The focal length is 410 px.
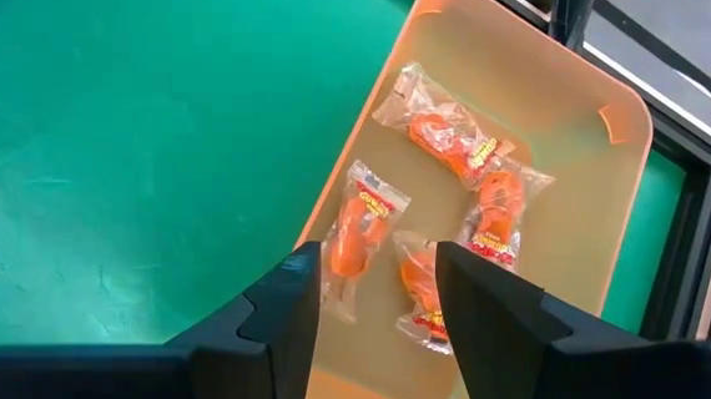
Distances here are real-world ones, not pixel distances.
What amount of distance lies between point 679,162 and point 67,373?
346 millimetres

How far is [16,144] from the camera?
0.181m

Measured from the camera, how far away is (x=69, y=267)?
0.591 feet

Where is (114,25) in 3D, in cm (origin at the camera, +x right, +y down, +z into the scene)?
(-12.0, -8.7, 19.8)

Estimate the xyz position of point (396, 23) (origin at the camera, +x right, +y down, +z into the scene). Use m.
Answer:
(0.024, -0.104, 0.239)

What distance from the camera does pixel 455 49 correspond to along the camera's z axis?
20.7 cm

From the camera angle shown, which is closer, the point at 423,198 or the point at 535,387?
the point at 535,387

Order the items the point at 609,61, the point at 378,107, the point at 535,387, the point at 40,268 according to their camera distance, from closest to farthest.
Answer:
the point at 535,387 → the point at 40,268 → the point at 378,107 → the point at 609,61

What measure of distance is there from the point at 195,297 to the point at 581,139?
216mm

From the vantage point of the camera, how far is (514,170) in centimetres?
23.0

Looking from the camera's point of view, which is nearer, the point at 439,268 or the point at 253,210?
the point at 439,268

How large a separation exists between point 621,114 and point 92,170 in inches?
10.02

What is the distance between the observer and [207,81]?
8.14 inches

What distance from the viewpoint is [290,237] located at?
8.14 inches

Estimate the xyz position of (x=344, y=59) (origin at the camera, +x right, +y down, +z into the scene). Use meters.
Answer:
(-0.006, -0.079, 0.228)

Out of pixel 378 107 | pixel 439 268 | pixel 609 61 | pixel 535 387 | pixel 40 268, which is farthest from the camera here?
pixel 609 61

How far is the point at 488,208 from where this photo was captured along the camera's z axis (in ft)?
0.739

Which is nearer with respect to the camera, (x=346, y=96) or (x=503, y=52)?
(x=503, y=52)

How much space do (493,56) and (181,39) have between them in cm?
15.9

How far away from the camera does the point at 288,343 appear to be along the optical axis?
0.067 metres

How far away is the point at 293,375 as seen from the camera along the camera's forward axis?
0.072 metres

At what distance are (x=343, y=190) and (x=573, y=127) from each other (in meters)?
0.130

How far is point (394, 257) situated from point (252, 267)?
0.243ft
